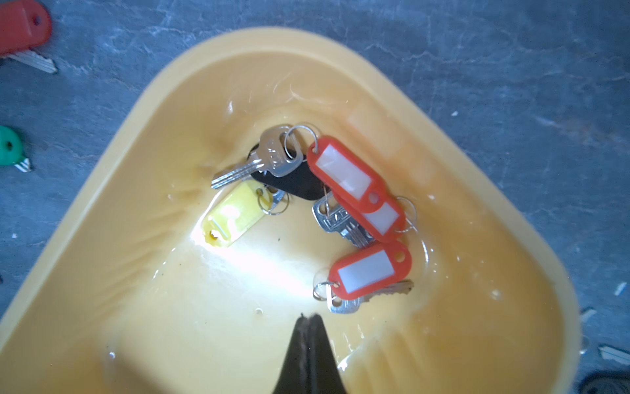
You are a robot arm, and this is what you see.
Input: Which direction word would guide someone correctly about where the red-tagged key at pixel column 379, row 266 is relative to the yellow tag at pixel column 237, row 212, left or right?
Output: Right.
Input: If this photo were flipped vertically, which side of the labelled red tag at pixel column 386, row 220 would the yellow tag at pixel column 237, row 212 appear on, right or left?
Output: Left.
